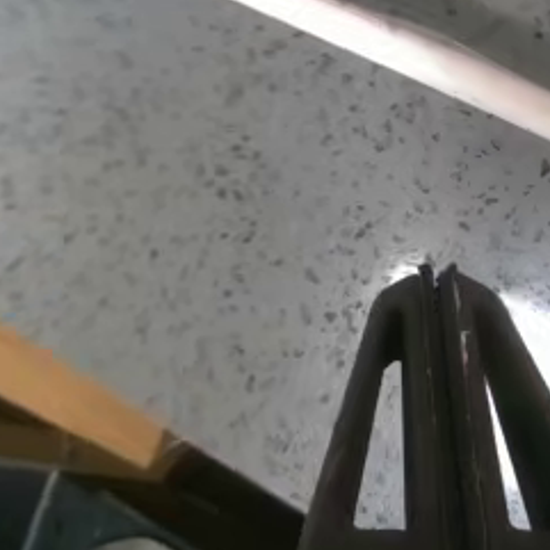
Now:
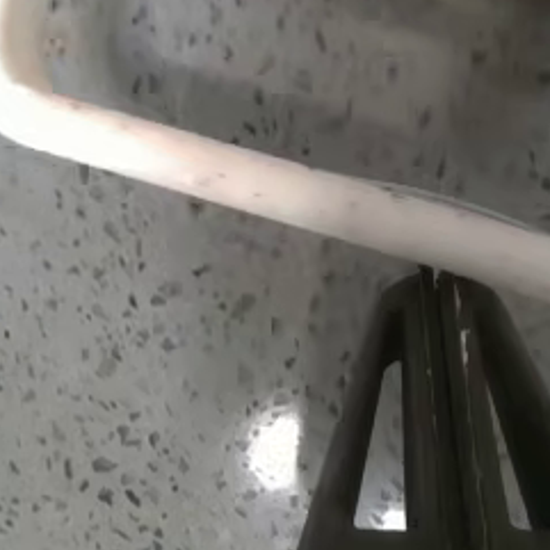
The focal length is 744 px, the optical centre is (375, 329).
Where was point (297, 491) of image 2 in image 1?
[350, 205]
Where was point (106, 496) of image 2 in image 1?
[223, 194]
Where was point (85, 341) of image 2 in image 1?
[219, 80]
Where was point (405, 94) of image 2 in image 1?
out of view
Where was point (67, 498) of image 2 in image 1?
[198, 192]
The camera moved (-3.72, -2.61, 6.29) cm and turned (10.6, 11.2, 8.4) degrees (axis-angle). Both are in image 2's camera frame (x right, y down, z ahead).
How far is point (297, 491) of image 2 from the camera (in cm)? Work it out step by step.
Match in image 1: (350, 205)
Lens distortion: small
Corrected for the turn = (350, 205) rotated by (-10.6, -11.2, -8.4) degrees = (195, 358)
Disparity in y = 358 - 491 = -133 px
Pixels from centre = 358 - 329 = 29 px
Depth = (focal length * move down - pixels from centre * move ahead) / disparity = (744 * (-2.61) - 29 * 6.29) / (-133) = (-1941.84 - 182.41) / (-133) = -2124.25 / (-133) = 16.0 cm
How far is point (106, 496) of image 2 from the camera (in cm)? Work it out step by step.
Match in image 1: (223, 194)
Lens distortion: small
Corrected for the turn = (223, 194) rotated by (-10.6, -11.2, -8.4) degrees = (57, 365)
Disparity in y = 365 - 496 = -131 px
Pixels from centre = 365 - 329 = 36 px
Depth = (focal length * move down - pixels from centre * move ahead) / disparity = (744 * (-2.61) - 36 * 6.29) / (-131) = (-1941.84 - 226.44) / (-131) = -2168.28 / (-131) = 16.6 cm
